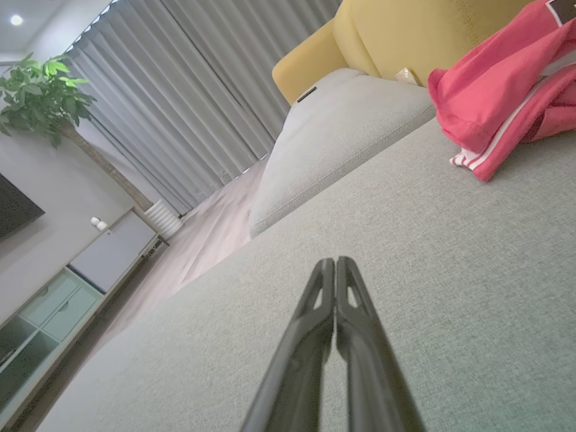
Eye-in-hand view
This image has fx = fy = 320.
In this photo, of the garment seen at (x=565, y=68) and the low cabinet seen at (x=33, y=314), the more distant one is the low cabinet.
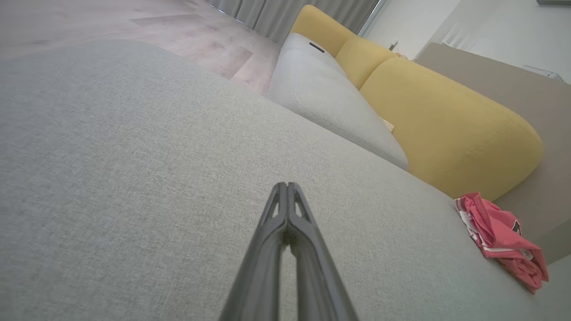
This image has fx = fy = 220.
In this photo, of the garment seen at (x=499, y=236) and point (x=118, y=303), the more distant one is the garment seen at (x=499, y=236).
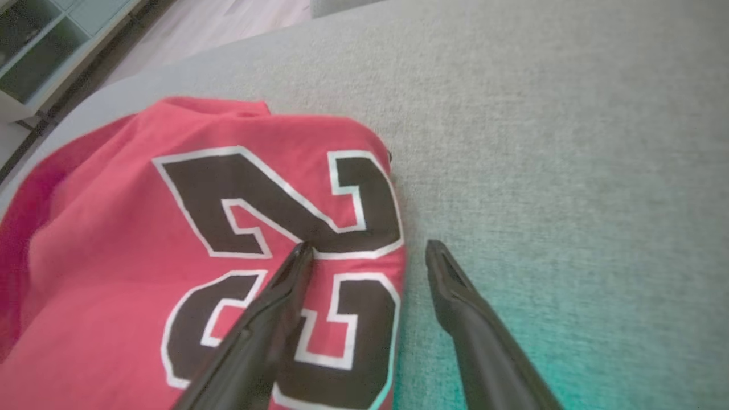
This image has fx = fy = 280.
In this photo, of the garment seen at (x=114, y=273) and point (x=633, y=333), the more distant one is the garment seen at (x=114, y=273).
